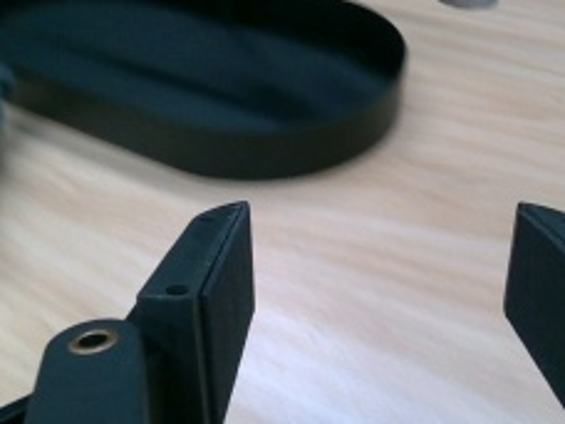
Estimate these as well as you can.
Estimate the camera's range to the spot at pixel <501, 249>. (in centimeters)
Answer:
21.1 cm
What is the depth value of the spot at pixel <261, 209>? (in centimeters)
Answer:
23.5 cm
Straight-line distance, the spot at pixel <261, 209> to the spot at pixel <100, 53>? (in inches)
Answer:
7.0 in
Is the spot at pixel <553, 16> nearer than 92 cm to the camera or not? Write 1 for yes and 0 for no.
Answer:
1
